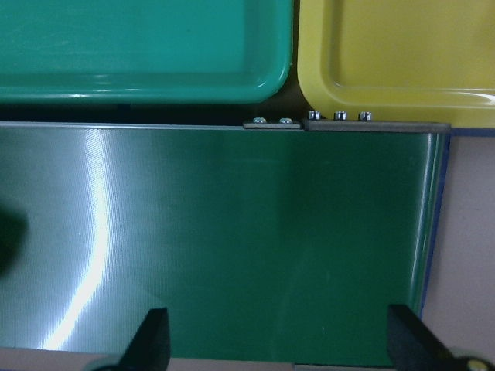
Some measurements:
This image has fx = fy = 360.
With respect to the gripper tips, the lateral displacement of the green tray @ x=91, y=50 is 12.6 centimetres left.
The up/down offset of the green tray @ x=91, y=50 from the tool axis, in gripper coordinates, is 14.3 centimetres up.
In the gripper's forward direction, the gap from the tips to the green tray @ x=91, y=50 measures 11.6 centimetres.
